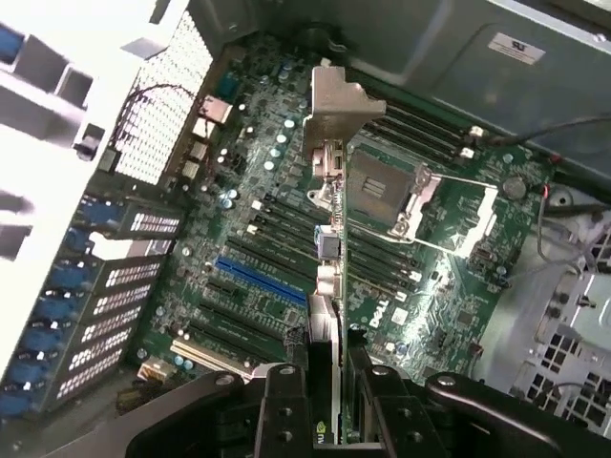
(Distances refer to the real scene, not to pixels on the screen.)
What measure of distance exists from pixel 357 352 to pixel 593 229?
0.337 metres

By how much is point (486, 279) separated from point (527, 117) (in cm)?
13.9

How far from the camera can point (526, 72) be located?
24.6 cm

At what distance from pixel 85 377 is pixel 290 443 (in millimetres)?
265

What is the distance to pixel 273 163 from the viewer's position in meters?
0.331

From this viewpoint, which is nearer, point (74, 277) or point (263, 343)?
point (74, 277)

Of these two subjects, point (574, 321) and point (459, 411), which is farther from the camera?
point (574, 321)

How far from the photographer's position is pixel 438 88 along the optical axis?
1.028 ft

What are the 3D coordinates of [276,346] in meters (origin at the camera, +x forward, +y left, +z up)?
(0.335, 0.025, -0.101)

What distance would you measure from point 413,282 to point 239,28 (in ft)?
0.823

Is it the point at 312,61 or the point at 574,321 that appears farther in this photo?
the point at 312,61

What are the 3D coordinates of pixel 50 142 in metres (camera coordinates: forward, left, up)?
(0.356, 0.244, 0.087)

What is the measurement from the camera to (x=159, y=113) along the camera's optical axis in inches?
10.17

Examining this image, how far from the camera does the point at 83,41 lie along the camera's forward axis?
363 millimetres

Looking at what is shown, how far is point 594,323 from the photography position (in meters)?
0.254

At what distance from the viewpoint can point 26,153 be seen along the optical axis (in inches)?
14.02

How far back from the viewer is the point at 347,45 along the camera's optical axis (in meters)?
0.317

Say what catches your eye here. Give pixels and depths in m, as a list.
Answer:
- gpu [329, 239]: 0.151 m
